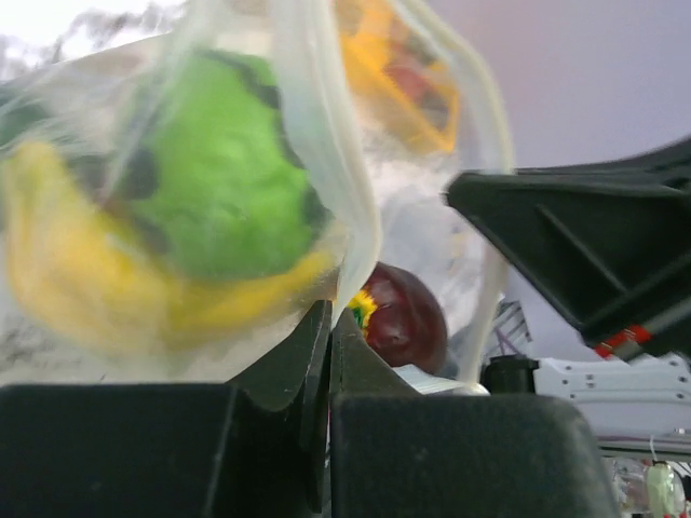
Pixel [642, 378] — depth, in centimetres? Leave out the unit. 47.1
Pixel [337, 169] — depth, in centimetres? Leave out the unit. 13.5
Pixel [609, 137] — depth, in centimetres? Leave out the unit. 72.4
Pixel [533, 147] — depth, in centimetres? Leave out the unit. 80.3
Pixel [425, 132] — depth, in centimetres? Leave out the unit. 68.7
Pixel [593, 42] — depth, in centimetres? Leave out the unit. 70.8
